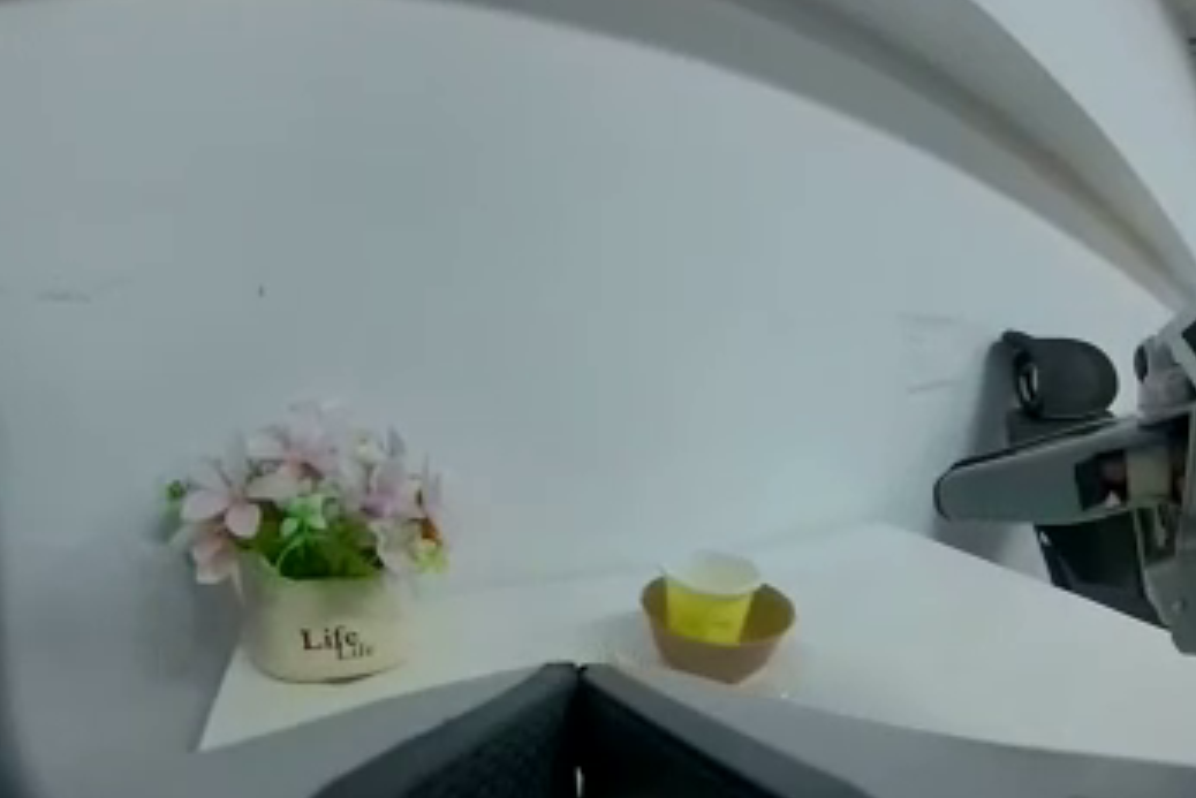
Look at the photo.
Question: Does a 3 cm opening suffice to grasp the cup across its width?
A. Yes
B. No
Answer: B

Question: Say the depth of the cup.
A. 78.8 cm
B. 170.2 cm
C. 16.9 cm
D. 36.5 cm
Answer: D

